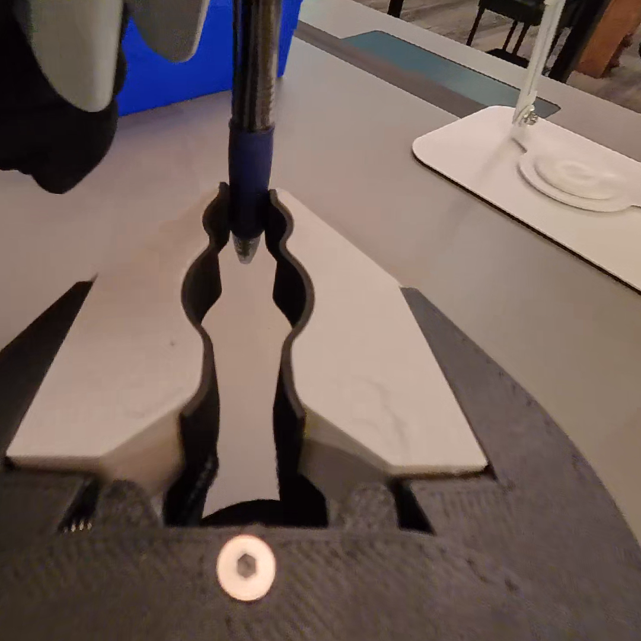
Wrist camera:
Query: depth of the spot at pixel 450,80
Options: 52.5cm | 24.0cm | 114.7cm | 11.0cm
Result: 52.5cm
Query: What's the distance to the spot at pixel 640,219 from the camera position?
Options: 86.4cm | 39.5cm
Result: 39.5cm
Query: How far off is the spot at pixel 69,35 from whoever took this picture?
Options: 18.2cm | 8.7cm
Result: 8.7cm
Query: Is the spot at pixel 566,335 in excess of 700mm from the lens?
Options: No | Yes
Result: No
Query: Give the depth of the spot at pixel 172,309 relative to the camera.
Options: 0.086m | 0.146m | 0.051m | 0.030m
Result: 0.086m
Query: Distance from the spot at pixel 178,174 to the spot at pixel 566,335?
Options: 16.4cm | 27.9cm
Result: 27.9cm
